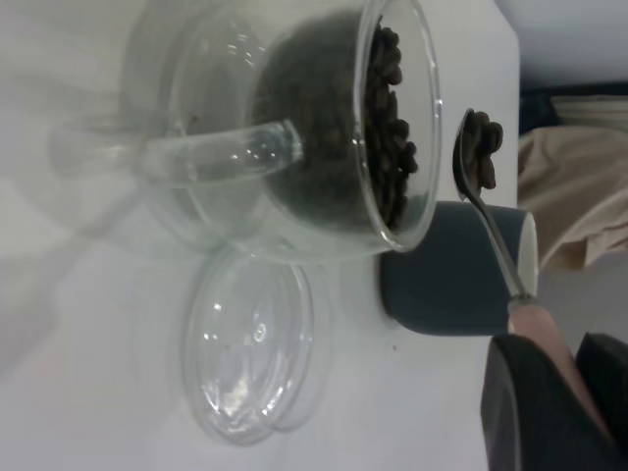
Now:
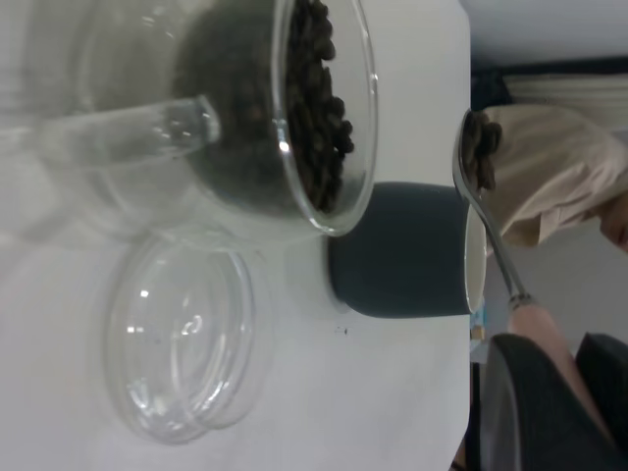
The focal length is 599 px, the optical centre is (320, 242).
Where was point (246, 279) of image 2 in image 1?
[306, 291]
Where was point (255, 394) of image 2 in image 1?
[311, 404]
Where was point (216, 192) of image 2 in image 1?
[291, 208]
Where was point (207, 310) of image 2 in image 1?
[271, 320]
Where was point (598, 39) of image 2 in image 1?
out of view
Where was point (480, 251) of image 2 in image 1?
[532, 270]
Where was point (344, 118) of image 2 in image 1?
[408, 139]
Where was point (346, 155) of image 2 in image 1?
[410, 175]
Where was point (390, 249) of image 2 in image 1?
[442, 267]
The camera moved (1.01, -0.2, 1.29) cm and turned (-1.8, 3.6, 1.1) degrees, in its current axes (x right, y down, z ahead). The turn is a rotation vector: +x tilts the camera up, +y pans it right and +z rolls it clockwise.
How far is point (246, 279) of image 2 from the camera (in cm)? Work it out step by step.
Match in image 1: (306, 291)
Lens distortion: small
With the camera's turn undone = (306, 291) rotated by (1.8, -3.6, -1.1) degrees = (269, 273)
Parallax in x = 269 − 246 = 23 px
Pixels from centre = 269 − 320 = -51 px
Depth = (focal length × move right − pixels from centre × move ahead) ÷ parallax = (599 × 1.01 − (-51) × 1.29) ÷ 23 = (604.99 − (-65.79)) ÷ 23 = 670.78 ÷ 23 = 29.2 cm
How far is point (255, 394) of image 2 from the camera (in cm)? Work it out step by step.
Match in image 1: (311, 404)
Lens distortion: small
With the camera's turn undone = (311, 404) rotated by (1.8, -3.6, -1.1) degrees = (276, 385)
Parallax in x = 276 − 255 = 21 px
Pixels from centre = 276 − 320 = -44 px
Depth = (focal length × move right − pixels from centre × move ahead) ÷ parallax = (599 × 1.01 − (-44) × 1.29) ÷ 21 = (604.99 − (-56.76)) ÷ 21 = 661.75 ÷ 21 = 31.5 cm
